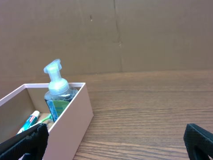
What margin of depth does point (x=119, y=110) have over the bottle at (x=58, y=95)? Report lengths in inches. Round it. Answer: 4
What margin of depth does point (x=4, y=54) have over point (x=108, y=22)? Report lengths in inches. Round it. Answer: 7
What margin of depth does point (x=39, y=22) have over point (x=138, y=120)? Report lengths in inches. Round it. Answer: 10
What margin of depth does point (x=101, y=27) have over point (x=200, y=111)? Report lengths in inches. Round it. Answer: 9
